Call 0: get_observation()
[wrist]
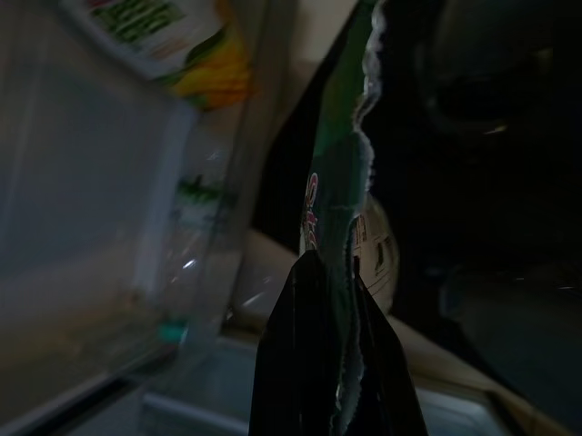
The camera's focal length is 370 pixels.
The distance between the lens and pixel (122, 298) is forty centimetres.
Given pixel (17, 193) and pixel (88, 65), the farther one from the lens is pixel (88, 65).
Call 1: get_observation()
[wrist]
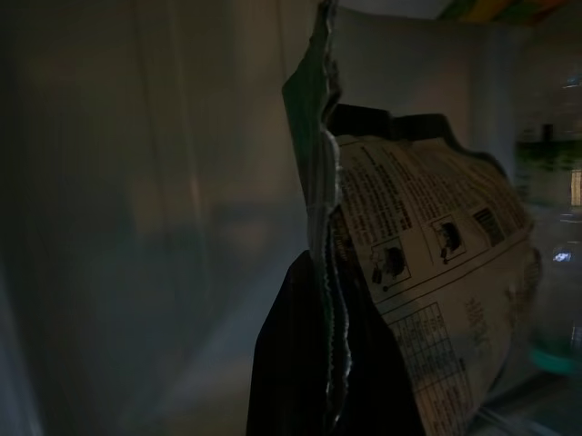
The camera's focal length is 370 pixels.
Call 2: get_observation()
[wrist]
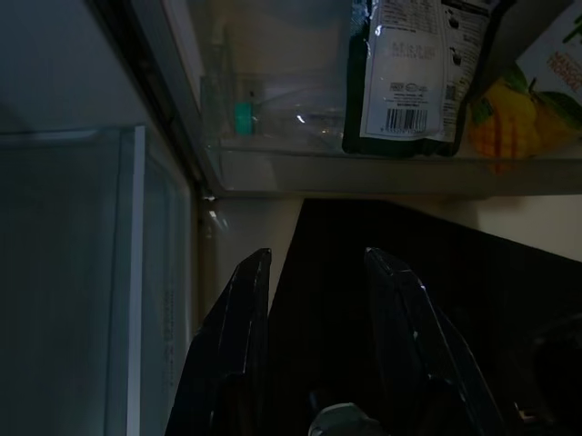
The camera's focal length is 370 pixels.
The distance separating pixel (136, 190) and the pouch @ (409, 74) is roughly thirty centimetres.
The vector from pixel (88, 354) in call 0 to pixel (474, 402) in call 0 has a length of fifty-nine centimetres.
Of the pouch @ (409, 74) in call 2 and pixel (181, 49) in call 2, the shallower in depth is the pouch @ (409, 74) in call 2.
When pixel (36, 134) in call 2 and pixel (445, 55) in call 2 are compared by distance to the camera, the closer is pixel (445, 55) in call 2.
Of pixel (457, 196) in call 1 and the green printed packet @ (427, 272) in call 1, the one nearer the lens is the green printed packet @ (427, 272) in call 1.
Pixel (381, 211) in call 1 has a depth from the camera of eleven centimetres.
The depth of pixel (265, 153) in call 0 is seventy-four centimetres.
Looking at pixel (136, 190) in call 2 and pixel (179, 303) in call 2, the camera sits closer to pixel (136, 190) in call 2.
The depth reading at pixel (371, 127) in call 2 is twenty-nine centimetres.
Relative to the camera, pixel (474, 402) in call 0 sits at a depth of sixty centimetres.
